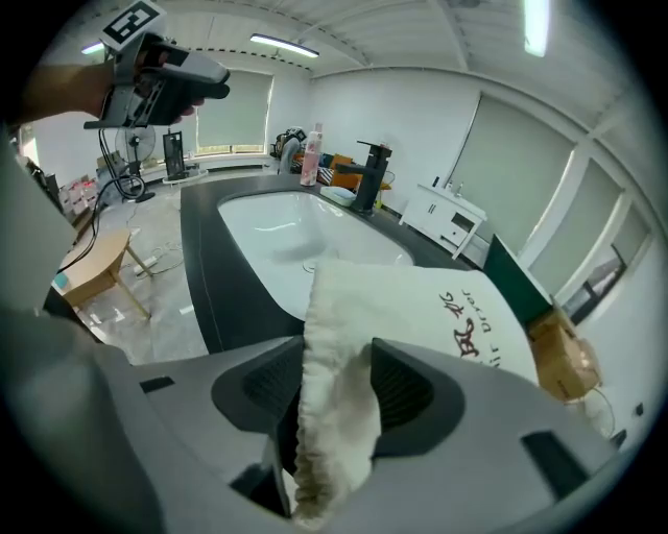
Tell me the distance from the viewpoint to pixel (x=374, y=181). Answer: Approximately 0.4 m
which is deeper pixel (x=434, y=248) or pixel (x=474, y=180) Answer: Pixel (x=474, y=180)
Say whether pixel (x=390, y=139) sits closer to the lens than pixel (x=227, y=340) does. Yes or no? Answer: No
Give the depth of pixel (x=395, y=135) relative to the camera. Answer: Approximately 2.2 m
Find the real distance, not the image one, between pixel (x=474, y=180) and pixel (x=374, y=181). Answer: Approximately 2.6 m
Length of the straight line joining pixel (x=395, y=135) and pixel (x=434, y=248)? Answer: Approximately 3.0 m
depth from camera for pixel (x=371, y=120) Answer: Approximately 2.4 m
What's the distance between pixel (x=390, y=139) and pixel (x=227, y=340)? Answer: Approximately 3.3 m
